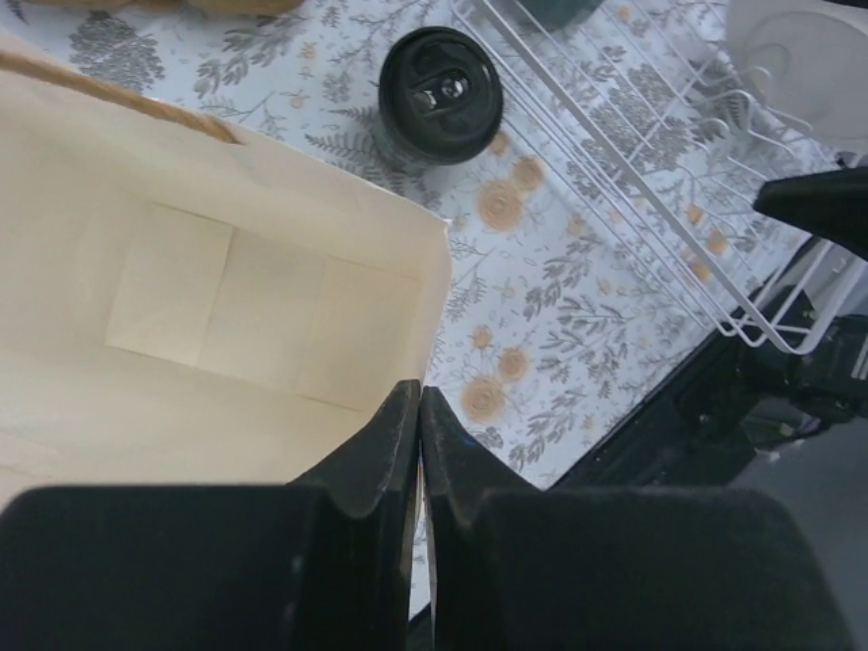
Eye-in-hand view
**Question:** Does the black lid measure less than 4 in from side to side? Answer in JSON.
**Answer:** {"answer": true}

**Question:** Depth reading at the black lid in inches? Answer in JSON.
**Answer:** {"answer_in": 13.5}

